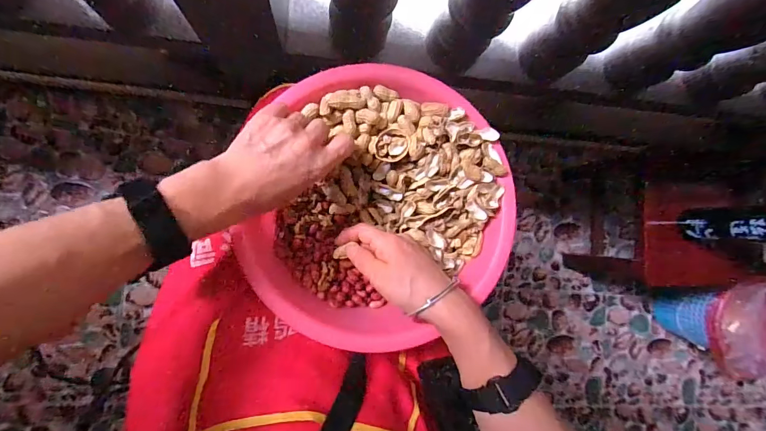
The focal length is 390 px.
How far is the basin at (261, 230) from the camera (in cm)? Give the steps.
Endpoints: (373, 63), (373, 353)
True size ≈ 29.5 cm
Apparent size = 353 - 63 = 290 px
Depth = focal length · true size / apparent size = 390 · 29.5 / 290 = 39.7 cm
